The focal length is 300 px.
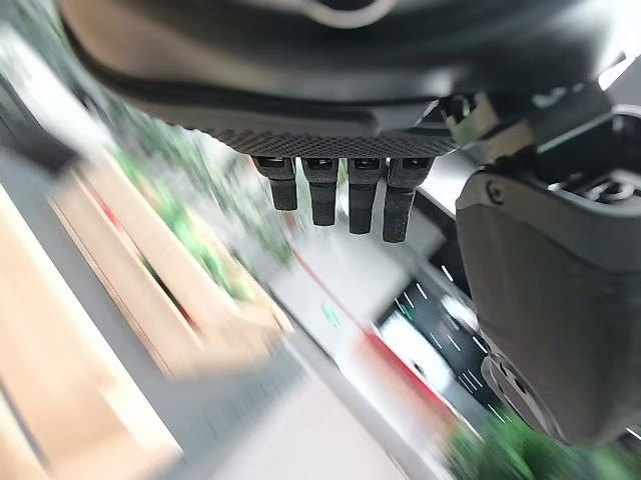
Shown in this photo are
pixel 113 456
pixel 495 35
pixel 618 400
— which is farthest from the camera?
pixel 113 456

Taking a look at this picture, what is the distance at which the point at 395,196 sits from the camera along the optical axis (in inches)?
5.94

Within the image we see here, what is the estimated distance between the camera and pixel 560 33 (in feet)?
0.134

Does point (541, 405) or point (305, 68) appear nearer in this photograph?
point (305, 68)

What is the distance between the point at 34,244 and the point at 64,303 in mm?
54

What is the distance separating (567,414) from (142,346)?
49.1cm

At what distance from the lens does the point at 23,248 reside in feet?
0.679

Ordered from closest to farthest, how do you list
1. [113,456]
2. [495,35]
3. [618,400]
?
[495,35]
[618,400]
[113,456]

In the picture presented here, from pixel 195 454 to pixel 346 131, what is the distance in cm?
42.8

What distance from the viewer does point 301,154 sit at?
9.1cm

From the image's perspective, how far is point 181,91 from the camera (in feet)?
0.167

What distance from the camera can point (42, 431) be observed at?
16.8cm

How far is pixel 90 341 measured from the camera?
0.187 metres

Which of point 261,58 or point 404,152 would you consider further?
point 404,152

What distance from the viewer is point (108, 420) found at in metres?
0.169

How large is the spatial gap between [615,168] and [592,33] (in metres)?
0.022

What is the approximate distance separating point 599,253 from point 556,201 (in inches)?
0.42

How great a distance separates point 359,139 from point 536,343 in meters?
0.066

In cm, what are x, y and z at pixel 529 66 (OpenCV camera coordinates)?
(2.8, -2.7, 4.5)

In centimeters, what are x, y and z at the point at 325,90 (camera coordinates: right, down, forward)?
(-0.2, -2.6, 5.0)

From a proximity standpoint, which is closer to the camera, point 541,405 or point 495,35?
point 495,35

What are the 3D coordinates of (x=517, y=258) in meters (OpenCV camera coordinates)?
(0.038, 0.001, 0.065)

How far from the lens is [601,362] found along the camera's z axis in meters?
0.061
